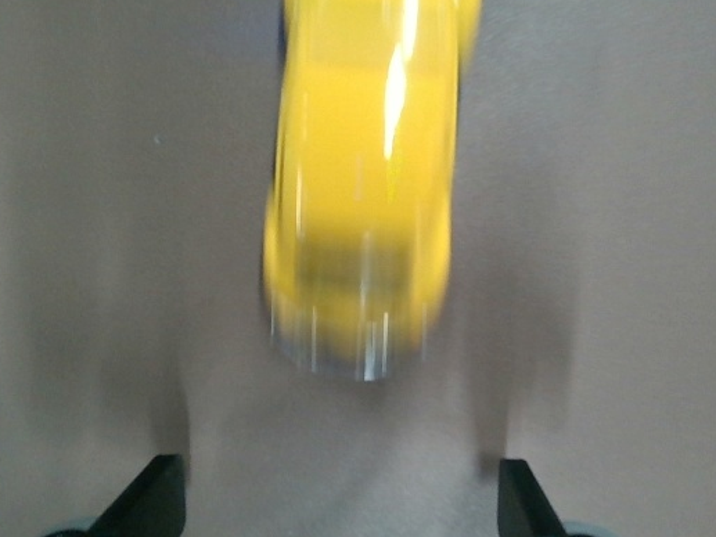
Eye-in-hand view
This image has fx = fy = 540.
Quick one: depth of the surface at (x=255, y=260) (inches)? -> 5.8 inches
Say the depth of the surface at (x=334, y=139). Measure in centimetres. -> 11.2 centimetres
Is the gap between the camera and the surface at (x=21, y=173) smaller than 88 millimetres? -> No
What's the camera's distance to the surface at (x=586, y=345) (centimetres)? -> 14.9 centimetres
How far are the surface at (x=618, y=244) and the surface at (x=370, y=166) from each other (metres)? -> 0.080 metres
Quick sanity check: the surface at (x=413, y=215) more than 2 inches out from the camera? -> Yes
